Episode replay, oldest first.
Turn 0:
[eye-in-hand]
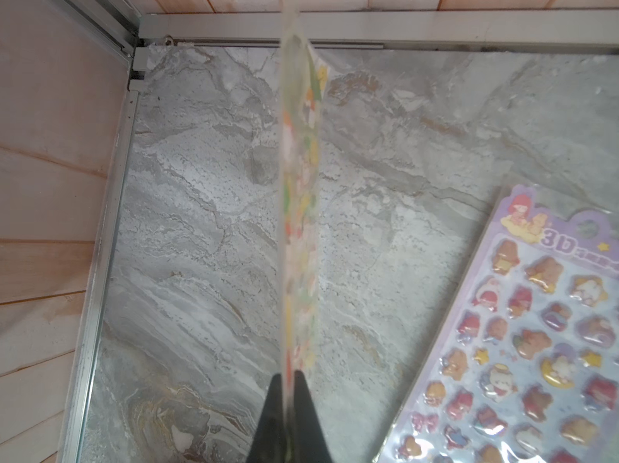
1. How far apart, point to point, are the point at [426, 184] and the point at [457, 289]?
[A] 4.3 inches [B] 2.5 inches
B
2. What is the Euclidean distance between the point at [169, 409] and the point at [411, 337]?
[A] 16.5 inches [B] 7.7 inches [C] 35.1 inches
B
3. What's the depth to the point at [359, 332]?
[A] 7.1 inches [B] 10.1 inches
A
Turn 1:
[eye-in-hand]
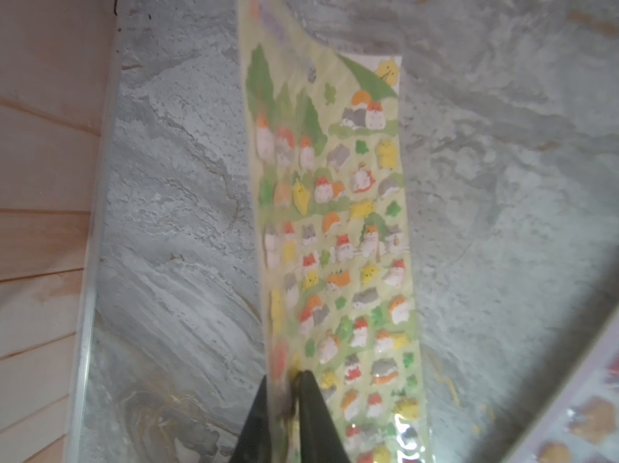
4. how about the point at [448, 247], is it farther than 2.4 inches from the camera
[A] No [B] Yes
B
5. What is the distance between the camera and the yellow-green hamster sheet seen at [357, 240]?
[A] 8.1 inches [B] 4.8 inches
B
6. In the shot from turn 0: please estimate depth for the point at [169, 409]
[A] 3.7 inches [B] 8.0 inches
B
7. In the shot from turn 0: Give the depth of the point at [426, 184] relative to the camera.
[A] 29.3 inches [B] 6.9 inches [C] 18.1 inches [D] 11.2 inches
B
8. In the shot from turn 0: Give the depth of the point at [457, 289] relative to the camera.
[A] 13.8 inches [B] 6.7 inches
B
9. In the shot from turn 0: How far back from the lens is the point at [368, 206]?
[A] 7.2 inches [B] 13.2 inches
A
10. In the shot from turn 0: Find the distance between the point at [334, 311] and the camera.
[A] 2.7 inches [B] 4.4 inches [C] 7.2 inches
C
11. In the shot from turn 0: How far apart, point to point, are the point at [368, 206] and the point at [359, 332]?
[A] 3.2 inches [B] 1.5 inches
A
